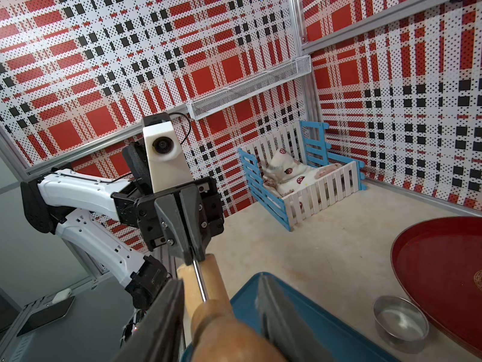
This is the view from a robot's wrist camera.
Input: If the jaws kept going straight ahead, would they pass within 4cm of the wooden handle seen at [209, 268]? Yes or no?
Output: no
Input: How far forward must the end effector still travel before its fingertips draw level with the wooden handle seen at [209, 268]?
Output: The wooden handle seen at [209, 268] is 7.8cm ahead.
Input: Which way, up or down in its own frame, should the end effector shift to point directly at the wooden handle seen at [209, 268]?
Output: Shift down.
